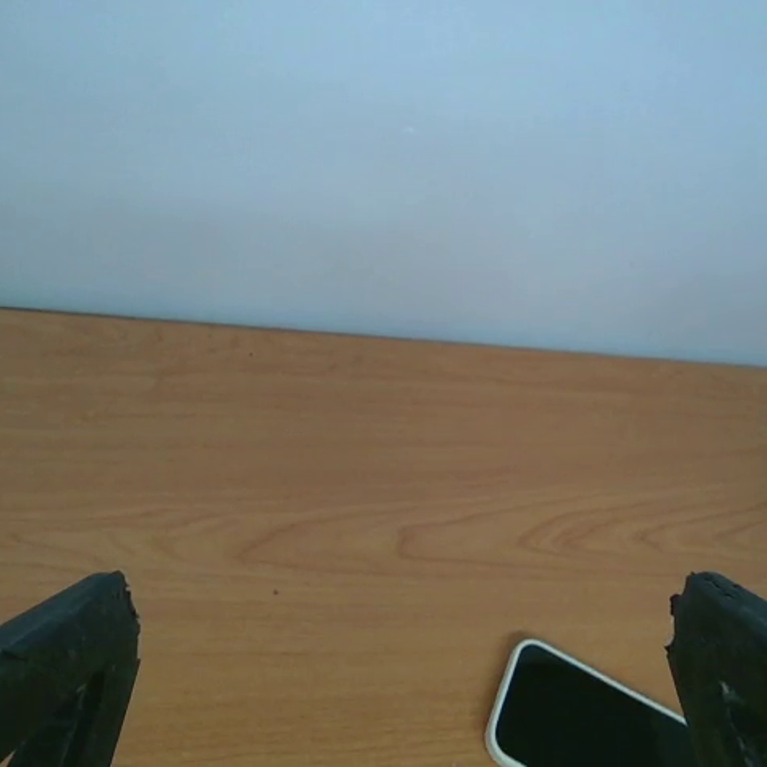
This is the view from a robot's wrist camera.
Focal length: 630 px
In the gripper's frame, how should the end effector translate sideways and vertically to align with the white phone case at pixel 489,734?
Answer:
You'd move 5.1 centimetres right and 25.9 centimetres down.
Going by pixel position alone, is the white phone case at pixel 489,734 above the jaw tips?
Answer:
No.
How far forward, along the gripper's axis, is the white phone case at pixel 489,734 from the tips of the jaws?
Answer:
16.9 centimetres forward.
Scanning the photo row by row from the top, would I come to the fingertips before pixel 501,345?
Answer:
No.
